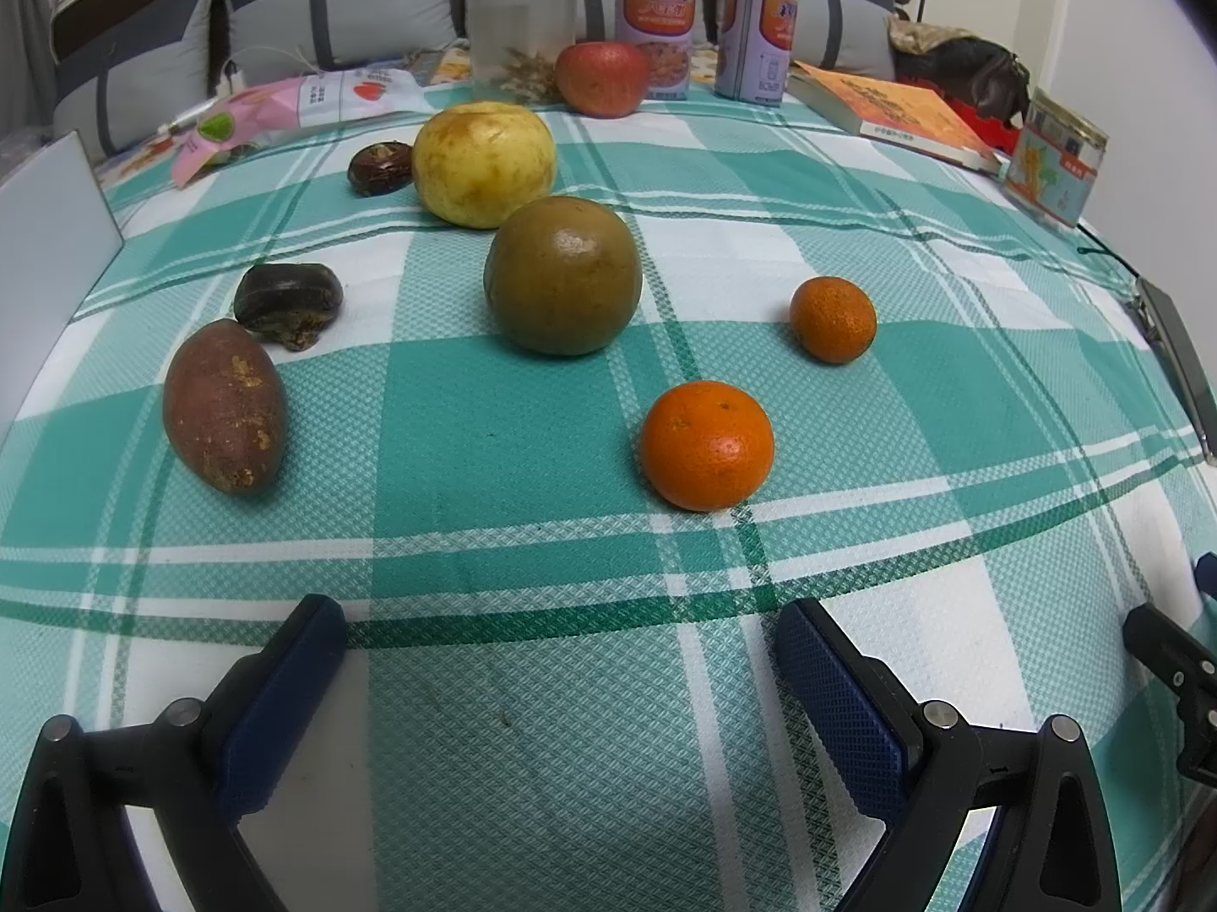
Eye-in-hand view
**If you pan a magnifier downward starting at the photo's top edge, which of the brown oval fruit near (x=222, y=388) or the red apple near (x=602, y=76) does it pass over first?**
The red apple.

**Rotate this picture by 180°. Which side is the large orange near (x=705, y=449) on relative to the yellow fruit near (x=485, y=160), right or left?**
Left.

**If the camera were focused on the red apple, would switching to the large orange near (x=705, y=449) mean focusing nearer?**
Yes.

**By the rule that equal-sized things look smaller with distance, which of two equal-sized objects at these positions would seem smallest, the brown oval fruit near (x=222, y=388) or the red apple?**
The red apple.

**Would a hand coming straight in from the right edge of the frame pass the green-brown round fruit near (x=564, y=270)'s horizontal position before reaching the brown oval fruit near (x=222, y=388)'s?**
Yes.

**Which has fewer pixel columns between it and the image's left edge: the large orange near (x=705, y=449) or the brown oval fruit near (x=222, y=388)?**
The brown oval fruit.

